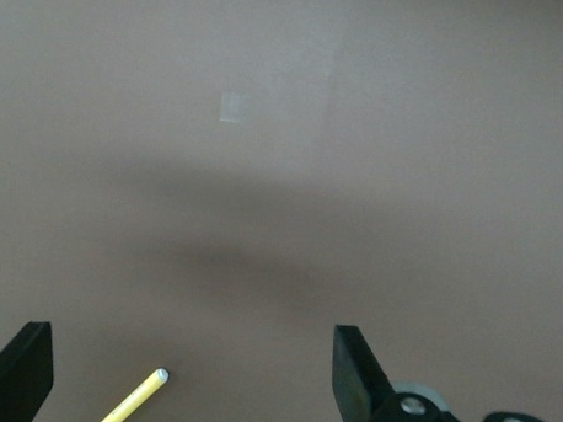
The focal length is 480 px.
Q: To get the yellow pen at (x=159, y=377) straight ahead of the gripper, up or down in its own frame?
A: down
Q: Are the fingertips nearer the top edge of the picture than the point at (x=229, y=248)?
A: no
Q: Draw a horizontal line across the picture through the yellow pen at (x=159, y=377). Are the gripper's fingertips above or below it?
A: above
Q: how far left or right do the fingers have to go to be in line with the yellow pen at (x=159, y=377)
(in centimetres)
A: 6.0 left
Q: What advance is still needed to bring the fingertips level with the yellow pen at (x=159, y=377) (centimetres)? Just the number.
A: 32.9
